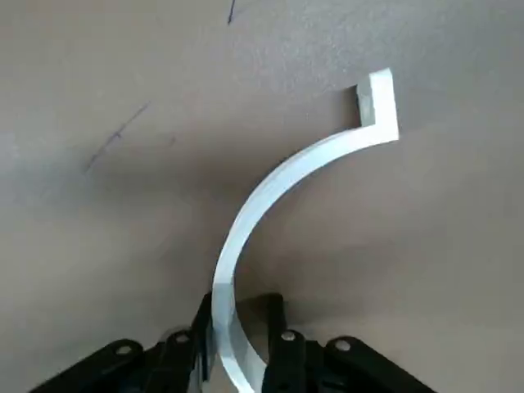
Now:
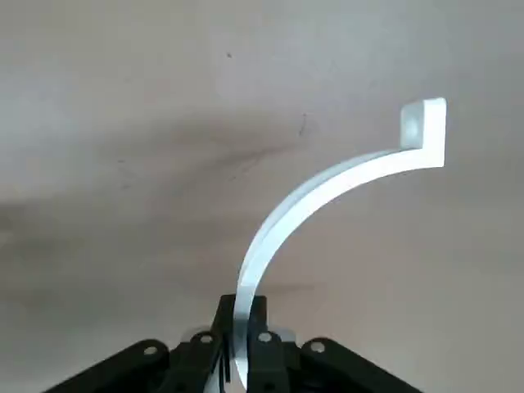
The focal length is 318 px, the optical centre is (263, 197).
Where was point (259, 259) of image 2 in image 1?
moved
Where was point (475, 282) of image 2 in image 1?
out of view
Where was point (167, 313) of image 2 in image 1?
out of view
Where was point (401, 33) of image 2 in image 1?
out of view
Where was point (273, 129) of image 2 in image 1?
[149, 20]
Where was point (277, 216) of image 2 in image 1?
moved
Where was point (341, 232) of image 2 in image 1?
[368, 264]
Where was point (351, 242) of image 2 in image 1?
[398, 284]
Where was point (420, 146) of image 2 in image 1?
moved
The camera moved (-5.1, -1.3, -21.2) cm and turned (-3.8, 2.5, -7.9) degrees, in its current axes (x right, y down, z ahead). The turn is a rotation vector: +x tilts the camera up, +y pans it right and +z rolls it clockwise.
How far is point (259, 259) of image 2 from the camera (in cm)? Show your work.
In image 1: it moved, so can't triangulate
Depth by eye ~ 12.3 cm
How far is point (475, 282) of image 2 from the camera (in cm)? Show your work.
In image 1: out of view, so can't triangulate
Depth by eye ~ 38.4 cm
